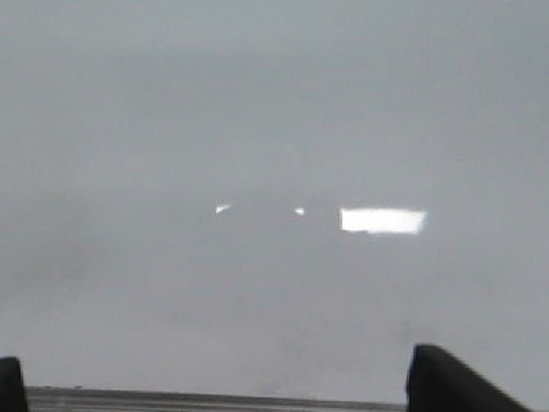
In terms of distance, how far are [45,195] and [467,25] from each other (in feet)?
0.60

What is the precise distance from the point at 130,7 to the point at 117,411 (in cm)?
16.9

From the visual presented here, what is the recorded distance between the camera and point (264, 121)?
0.27m

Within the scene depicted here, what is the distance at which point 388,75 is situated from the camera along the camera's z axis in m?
0.27

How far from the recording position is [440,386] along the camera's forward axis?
102 mm

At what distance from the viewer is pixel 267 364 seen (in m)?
0.28

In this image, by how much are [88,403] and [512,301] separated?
182mm

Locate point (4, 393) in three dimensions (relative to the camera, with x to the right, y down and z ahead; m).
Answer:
(-0.040, 0.028, 0.097)

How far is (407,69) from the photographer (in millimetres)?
271

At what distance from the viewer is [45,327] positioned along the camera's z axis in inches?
11.11

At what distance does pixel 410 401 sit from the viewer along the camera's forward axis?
0.12 meters

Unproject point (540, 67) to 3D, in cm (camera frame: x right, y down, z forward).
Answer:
(10.2, -5.3, 27.1)

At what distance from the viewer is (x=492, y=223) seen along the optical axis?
0.28 metres

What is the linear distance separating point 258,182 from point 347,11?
0.07m

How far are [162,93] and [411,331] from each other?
14.2 centimetres

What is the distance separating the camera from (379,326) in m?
0.28

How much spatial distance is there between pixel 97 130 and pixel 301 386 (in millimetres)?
137

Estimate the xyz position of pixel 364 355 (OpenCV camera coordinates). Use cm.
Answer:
(3.7, 6.2, 28.3)
